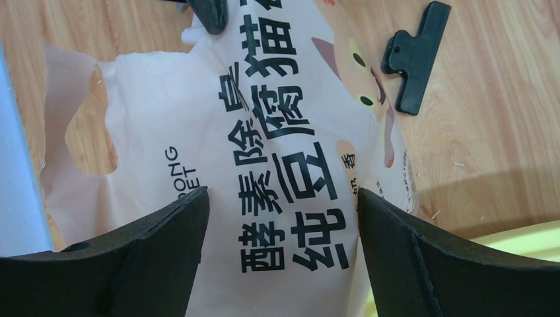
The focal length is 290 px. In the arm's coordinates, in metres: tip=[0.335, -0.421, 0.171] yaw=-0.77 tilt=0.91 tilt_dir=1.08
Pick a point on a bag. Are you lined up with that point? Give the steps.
Bag: at (253, 117)
Spot straight below the gripper: (282, 194)
Offset right in the image ≈ -0.010 m
Offset up in the image ≈ 0.039 m
Image right, in the arm's axes = (cos(yaw), sin(yaw)) = (cos(-0.77), sin(-0.77)) = (0.718, -0.696)
Image up, in the arm's axes = (-sin(yaw), cos(yaw)) = (0.696, 0.718)
Move = offset right × image right + offset up × image up = -0.010 × (0.718, -0.696) + 0.039 × (0.696, 0.718) = (0.020, 0.035) m
New position = tip + move = (0.335, -0.421) + (0.020, 0.035) = (0.355, -0.386) m
Distance to move = √(0.020² + 0.035²) = 0.040 m
Lined up (within 0.02 m)? 0.040 ≥ 0.02, so no
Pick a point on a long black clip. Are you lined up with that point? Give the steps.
Long black clip: at (411, 52)
Spot straight below the gripper: (282, 194)
Offset right in the image ≈ 0.072 m
Offset up in the image ≈ 0.114 m
Image right, in the arm's axes = (cos(yaw), sin(yaw)) = (cos(-0.77), sin(-0.77)) = (0.718, -0.696)
Image up, in the arm's axes = (-sin(yaw), cos(yaw)) = (0.696, 0.718)
Move = offset right × image right + offset up × image up = 0.072 × (0.718, -0.696) + 0.114 × (0.696, 0.718) = (0.131, 0.032) m
New position = tip + move = (0.335, -0.421) + (0.131, 0.032) = (0.466, -0.389) m
Distance to move = √(0.131² + 0.032²) = 0.135 m
Lined up (within 0.02 m)? 0.135 ≥ 0.02, so no
